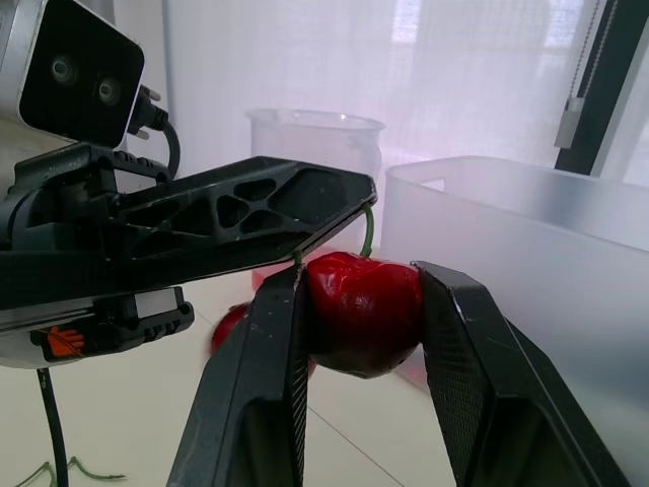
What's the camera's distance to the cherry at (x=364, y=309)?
8.2 cm.
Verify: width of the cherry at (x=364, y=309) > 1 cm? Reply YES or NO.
YES.
